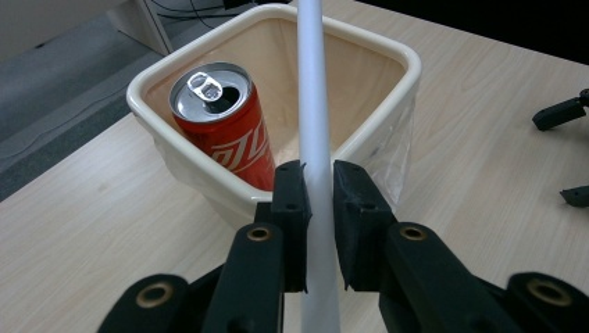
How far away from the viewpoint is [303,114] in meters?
0.117

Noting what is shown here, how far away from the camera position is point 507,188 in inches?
11.80

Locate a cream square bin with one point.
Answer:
(388, 83)

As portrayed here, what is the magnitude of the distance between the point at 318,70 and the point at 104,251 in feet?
0.966

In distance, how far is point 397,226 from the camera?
0.073 m

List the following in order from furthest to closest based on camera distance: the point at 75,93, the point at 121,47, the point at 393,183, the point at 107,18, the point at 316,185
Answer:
the point at 107,18 → the point at 121,47 → the point at 75,93 → the point at 393,183 → the point at 316,185

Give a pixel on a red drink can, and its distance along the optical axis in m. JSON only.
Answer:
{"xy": [222, 131], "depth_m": 0.184}

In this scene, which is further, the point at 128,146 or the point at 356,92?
the point at 128,146

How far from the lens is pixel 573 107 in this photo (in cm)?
30.0

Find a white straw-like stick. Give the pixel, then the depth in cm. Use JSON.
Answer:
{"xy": [314, 139], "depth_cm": 10.7}

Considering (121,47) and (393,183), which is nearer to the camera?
(393,183)

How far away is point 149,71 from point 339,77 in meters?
0.152

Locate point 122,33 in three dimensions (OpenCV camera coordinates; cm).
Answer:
(-102.7, -79.6, 179.0)

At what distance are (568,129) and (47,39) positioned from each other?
1.597 m

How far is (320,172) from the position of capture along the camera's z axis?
3.92 inches

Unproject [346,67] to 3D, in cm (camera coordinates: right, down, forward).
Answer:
(4.3, -8.3, 25.2)

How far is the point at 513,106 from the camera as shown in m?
0.361

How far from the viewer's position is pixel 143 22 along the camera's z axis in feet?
4.972

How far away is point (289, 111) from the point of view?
0.342 m

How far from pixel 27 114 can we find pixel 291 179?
1892 mm
